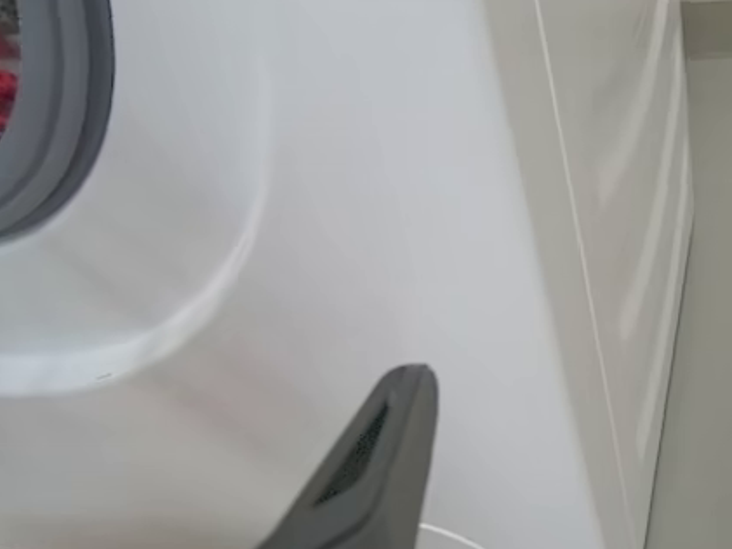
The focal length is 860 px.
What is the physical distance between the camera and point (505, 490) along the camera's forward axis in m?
0.406

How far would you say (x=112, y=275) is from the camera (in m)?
0.430

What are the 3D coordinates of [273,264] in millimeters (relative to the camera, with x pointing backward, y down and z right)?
(-356, -3, -35)

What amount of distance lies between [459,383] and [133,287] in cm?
16.1

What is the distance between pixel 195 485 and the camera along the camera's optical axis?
496mm

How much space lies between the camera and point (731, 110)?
3.067 feet

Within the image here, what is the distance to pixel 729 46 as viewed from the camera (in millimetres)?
1022

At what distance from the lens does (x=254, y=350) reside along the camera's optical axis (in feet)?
1.300

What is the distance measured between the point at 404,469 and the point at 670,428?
1.855 feet

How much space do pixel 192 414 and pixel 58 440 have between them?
0.103 metres

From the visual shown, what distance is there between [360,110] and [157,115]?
98 mm

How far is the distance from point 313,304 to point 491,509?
144mm

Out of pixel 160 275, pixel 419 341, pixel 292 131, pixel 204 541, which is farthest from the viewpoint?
pixel 204 541

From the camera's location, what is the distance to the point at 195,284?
0.403m

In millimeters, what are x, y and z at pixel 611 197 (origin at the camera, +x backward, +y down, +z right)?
(-409, -39, 118)

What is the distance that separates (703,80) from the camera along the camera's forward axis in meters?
0.993

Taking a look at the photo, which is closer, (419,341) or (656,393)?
(419,341)

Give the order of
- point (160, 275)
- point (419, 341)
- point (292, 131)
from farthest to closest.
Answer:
point (160, 275)
point (419, 341)
point (292, 131)

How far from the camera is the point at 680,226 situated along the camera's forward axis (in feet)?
2.234

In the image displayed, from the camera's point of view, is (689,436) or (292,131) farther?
(689,436)

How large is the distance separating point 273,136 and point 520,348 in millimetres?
122

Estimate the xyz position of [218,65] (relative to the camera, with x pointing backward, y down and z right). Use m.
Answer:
(-0.327, -0.074, -0.050)

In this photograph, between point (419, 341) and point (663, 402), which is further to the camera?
point (663, 402)
